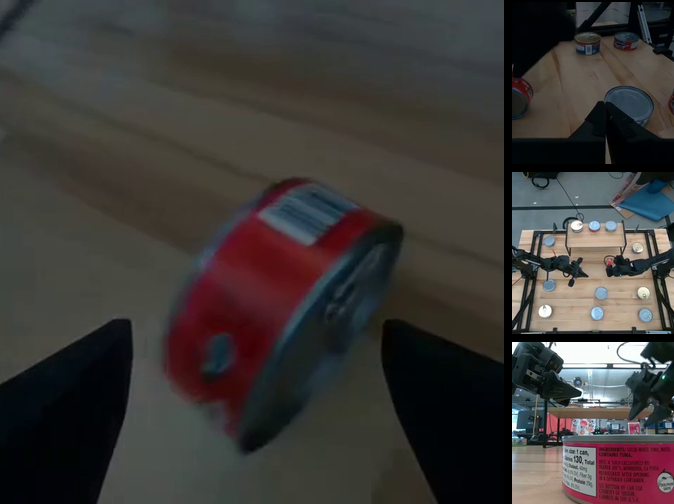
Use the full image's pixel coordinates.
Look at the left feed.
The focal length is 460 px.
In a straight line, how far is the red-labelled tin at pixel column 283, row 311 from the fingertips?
approximately 8 millimeters

